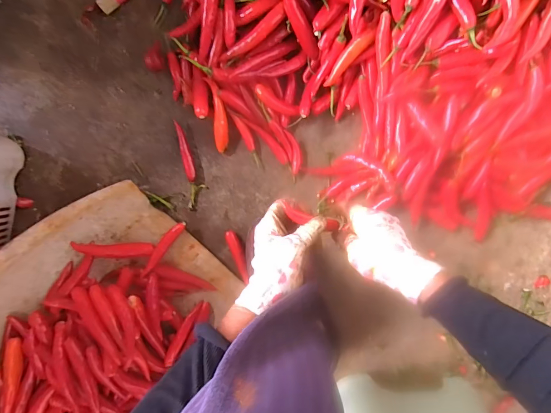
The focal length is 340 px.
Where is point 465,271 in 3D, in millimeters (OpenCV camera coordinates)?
(301, 102, 524)

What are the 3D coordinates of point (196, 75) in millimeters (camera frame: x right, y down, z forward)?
(-114, -190, 509)

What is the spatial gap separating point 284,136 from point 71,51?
34.8 cm

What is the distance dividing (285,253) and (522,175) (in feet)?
1.235

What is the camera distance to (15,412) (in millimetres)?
507

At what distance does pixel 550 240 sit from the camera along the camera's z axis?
1.677ft

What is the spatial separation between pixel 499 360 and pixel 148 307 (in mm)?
448

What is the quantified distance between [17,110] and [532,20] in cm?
72.3

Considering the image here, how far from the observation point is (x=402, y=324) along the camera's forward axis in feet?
1.790

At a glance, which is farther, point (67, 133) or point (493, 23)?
point (67, 133)

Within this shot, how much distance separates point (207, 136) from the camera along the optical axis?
21.30 inches

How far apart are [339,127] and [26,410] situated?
24.28 inches

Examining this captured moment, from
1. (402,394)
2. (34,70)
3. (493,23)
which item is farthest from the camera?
(34,70)

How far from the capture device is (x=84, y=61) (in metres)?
0.541

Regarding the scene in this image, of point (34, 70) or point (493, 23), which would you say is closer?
point (493, 23)

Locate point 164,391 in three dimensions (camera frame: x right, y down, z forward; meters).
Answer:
(-0.096, 0.161, 0.306)

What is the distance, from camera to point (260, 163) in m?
0.539

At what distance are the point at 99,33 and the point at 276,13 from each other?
0.280 metres

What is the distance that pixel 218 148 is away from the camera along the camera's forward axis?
1.743 feet

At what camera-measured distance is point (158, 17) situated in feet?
1.703

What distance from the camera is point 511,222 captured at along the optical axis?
50.7 cm

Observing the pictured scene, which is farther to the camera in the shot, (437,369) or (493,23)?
(437,369)

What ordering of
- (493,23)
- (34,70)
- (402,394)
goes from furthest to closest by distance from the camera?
(34,70)
(402,394)
(493,23)
